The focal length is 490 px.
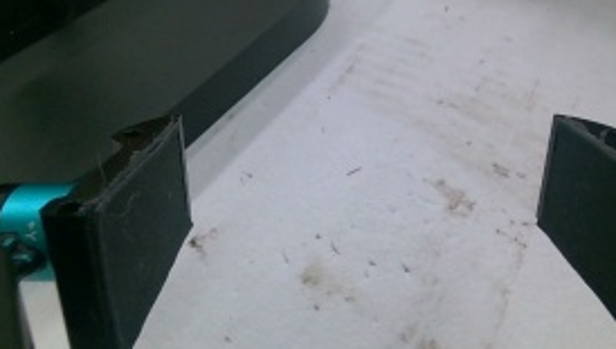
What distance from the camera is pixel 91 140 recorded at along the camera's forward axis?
0.797ft

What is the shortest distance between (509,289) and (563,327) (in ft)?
0.075

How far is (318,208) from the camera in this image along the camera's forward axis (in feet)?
0.724

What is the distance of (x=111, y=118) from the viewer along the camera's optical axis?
9.95 inches

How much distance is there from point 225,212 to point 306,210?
1.41 inches

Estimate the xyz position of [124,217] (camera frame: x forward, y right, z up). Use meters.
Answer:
(0.079, -0.029, -0.007)

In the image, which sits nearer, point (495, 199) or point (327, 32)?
point (495, 199)

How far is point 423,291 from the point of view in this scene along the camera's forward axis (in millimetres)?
196

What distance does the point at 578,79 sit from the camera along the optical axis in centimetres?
27.7

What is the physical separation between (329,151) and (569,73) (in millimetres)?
158

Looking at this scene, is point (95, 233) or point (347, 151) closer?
point (95, 233)

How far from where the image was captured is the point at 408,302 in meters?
0.193

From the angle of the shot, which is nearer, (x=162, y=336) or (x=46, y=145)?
(x=162, y=336)

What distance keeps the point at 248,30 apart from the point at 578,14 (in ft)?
0.734

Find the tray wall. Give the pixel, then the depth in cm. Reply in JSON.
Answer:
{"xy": [273, 39], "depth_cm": 26.2}

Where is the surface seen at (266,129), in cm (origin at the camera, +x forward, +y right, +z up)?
(25.1, -2.1, 2.3)

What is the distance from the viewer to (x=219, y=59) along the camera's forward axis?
0.283 m

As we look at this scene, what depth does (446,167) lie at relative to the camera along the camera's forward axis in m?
0.235
